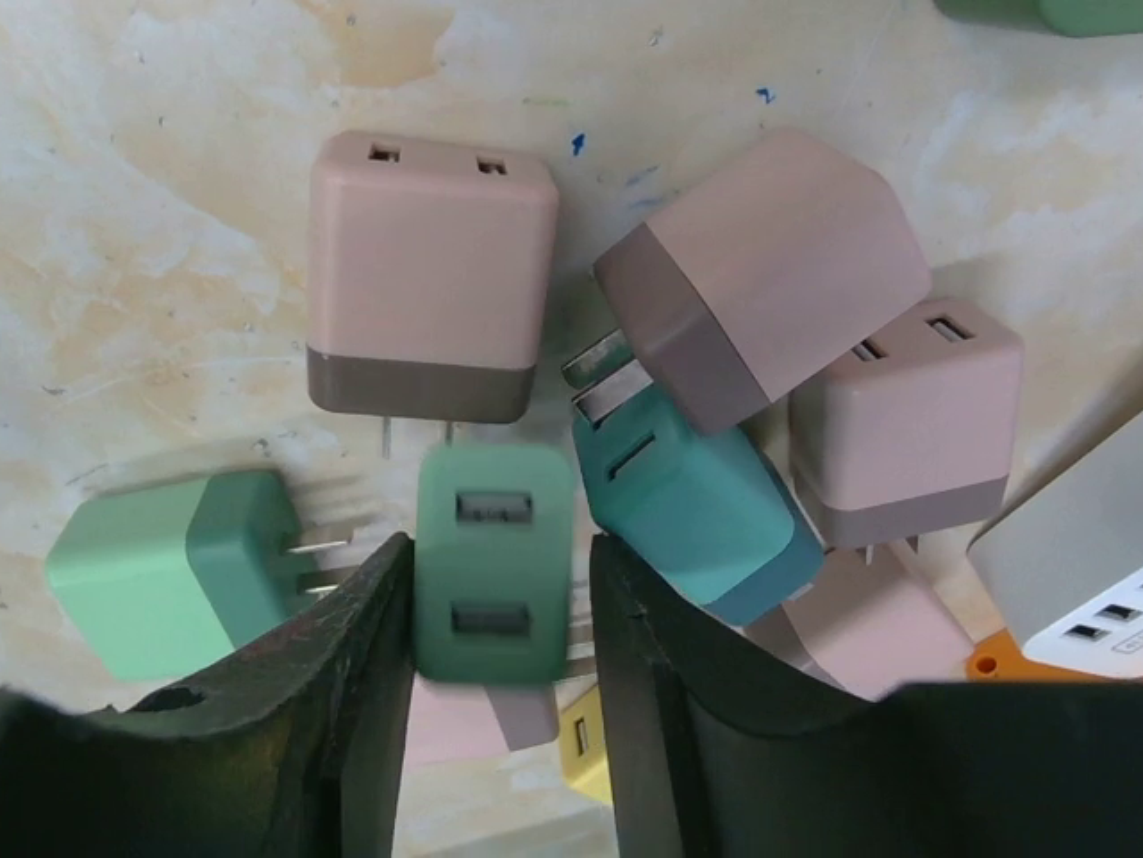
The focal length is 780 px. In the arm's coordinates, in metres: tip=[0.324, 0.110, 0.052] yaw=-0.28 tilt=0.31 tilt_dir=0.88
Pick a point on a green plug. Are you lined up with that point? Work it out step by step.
Green plug: pixel (495, 490)
Going straight down, the gripper lands at: (510, 540)
Gap right in the picture ≈ -0.003 m
Gap up in the picture ≈ 0.019 m
Picture right, in the arm's axes = (cos(yaw), sin(yaw)) = (cos(-0.28), sin(-0.28)) = (0.961, -0.276)
Picture up, in the arm's axes = (-sin(yaw), cos(yaw)) = (0.276, 0.961)
Move = gap right × picture right + gap up × picture up = -0.003 × (0.961, -0.276) + 0.019 × (0.276, 0.961) = (0.002, 0.019) m
Target = tip + move = (0.324, 0.110) + (0.002, 0.019) = (0.326, 0.129) m
Length of the move = √(0.002² + 0.019²) = 0.019 m
Lined up (within 0.02 m)? 0.019 < 0.02, so yes
